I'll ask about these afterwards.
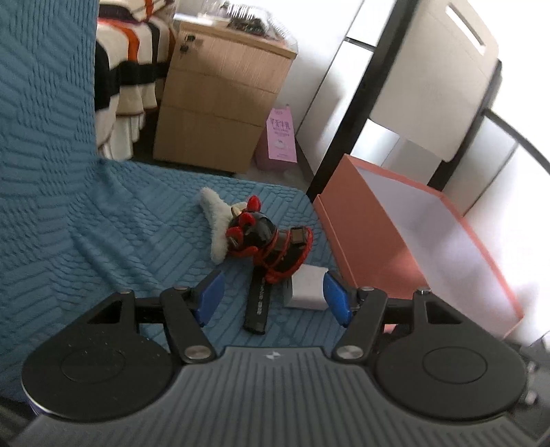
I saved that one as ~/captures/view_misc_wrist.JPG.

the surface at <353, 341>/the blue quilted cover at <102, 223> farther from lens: blue quilted cover at <102, 223>
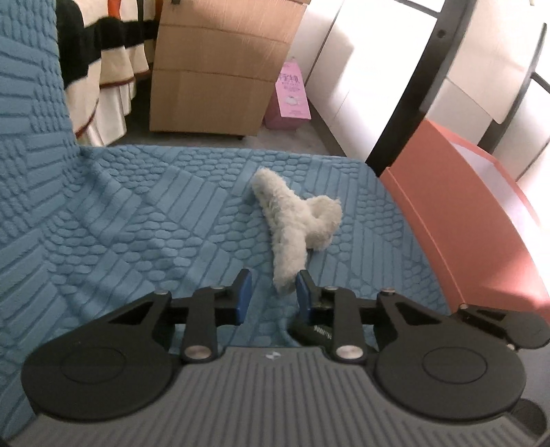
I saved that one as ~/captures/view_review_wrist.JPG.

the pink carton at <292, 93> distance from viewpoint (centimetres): 111.7
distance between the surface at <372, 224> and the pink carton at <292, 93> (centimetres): 101.2
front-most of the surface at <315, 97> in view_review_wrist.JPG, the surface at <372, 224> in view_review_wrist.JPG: surface at <372, 224> in view_review_wrist.JPG
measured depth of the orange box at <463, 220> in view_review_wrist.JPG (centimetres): 23.1
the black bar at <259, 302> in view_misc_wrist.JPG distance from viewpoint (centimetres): 28.5
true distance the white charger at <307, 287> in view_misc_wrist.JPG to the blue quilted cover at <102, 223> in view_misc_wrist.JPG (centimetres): 27.7
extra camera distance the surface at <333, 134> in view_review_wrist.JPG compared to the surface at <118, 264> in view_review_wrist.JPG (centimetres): 97.9
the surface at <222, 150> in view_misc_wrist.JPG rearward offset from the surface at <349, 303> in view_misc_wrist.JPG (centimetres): 97.8
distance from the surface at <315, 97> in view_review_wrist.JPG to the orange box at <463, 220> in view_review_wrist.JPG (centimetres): 120.8
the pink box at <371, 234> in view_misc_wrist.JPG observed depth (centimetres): 32.9
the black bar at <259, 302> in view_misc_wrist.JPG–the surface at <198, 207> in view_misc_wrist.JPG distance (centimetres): 16.9
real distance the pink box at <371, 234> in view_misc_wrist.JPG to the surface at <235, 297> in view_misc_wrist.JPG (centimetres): 19.3
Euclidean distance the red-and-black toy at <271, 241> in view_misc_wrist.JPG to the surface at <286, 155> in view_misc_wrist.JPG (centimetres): 106.8
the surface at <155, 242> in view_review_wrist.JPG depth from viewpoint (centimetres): 19.6
